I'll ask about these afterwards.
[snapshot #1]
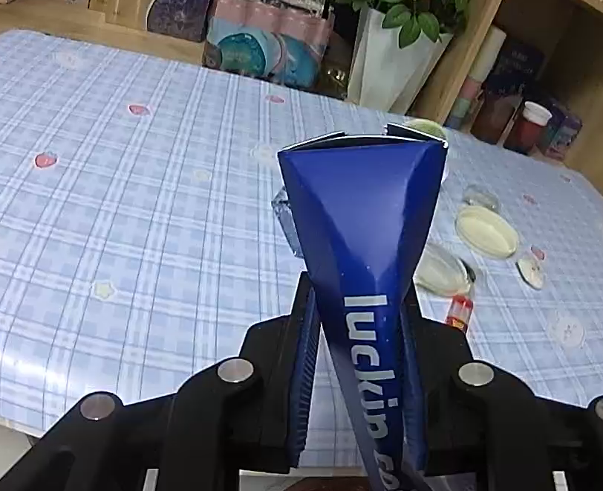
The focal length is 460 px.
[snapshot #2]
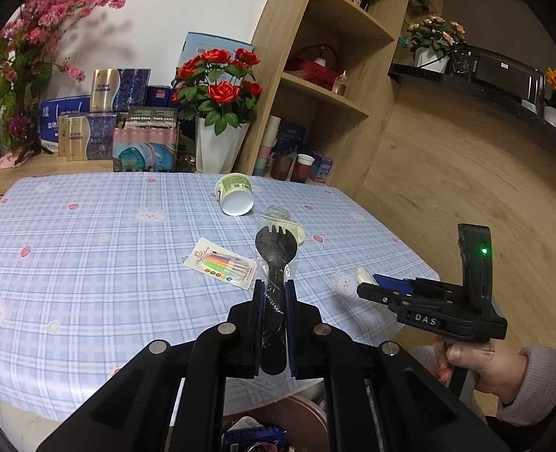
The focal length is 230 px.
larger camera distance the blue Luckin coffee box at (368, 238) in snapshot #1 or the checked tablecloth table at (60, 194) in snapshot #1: The checked tablecloth table.
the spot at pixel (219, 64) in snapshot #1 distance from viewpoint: 71 cm.
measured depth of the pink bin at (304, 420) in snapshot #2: 33 cm.
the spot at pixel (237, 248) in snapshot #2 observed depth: 40 cm.
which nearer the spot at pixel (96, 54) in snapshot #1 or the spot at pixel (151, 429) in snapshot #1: The spot at pixel (151, 429) in snapshot #1.
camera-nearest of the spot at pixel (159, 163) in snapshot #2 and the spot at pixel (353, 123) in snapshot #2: The spot at pixel (159, 163) in snapshot #2.
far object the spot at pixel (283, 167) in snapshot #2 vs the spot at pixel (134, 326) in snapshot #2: The spot at pixel (283, 167) in snapshot #2.
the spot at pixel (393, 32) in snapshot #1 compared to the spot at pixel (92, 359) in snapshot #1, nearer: The spot at pixel (92, 359) in snapshot #1.
